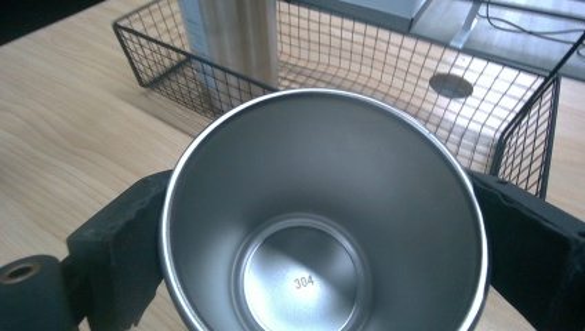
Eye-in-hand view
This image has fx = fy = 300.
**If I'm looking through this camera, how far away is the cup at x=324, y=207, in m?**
0.115

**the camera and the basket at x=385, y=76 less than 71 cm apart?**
yes

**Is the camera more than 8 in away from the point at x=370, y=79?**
yes

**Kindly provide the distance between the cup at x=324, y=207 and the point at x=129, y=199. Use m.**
0.069

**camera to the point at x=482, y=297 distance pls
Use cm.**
6.8

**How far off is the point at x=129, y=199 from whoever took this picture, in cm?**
6.9

